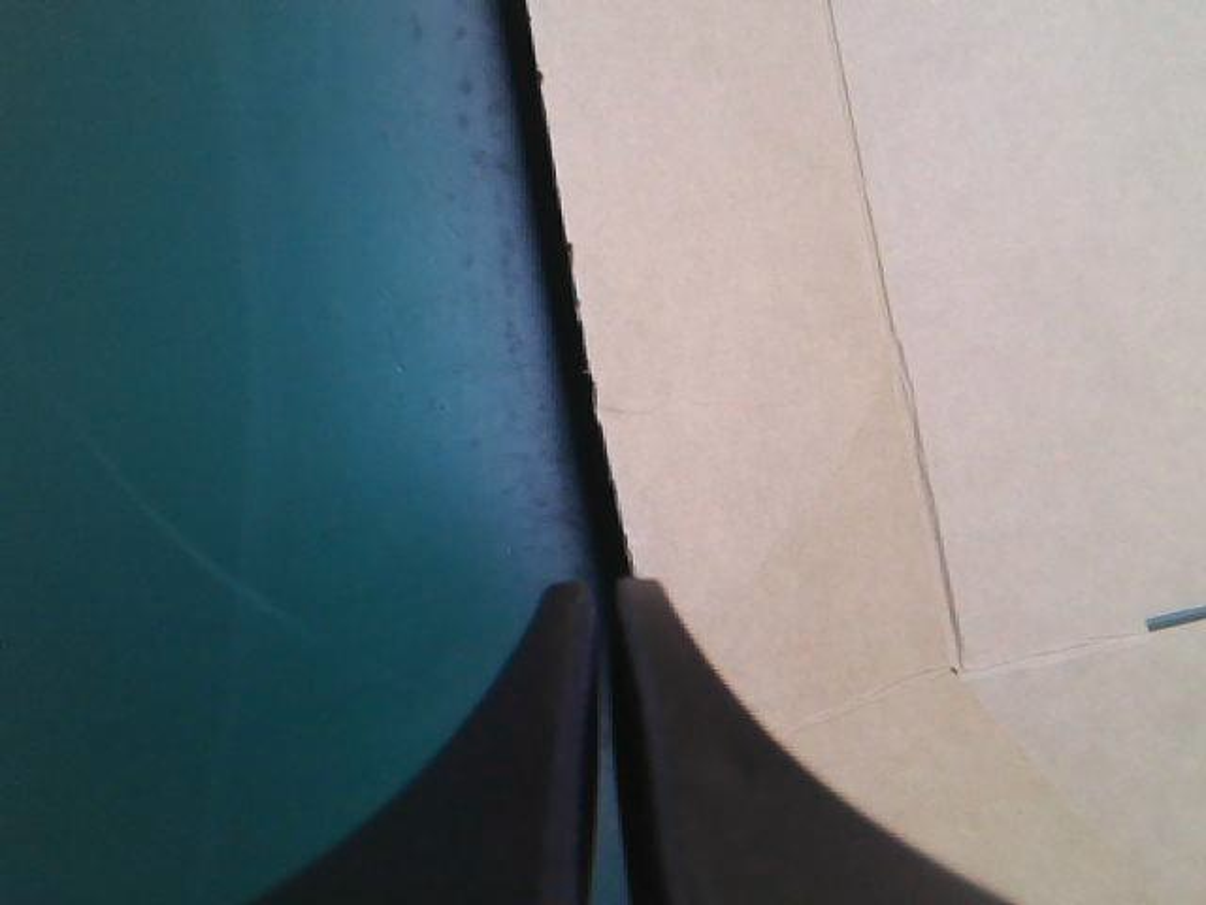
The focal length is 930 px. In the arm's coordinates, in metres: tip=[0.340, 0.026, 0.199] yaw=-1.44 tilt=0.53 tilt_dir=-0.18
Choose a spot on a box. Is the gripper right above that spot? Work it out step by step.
Box: at (792, 340)
Where the gripper would land: (523, 595)
Gap right in the image ≈ 0.076 m
Gap up in the image ≈ 0.067 m
Image right, in the arm's axes = (cos(yaw), sin(yaw)) = (cos(-1.44), sin(-1.44)) = (0.130, -0.991)
Image up, in the arm's axes = (-sin(yaw), cos(yaw)) = (0.991, 0.130)
Move = gap right × image right + gap up × image up = 0.076 × (0.130, -0.991) + 0.067 × (0.991, 0.130) = (0.076, -0.067) m
Goal = tip + move = (0.340, 0.026) + (0.076, -0.067) = (0.416, -0.041) m
Distance to move = √(0.076² + (-0.067)²) = 0.101 m
Lined up (within 0.02 m)? 0.101 ≥ 0.02, so no
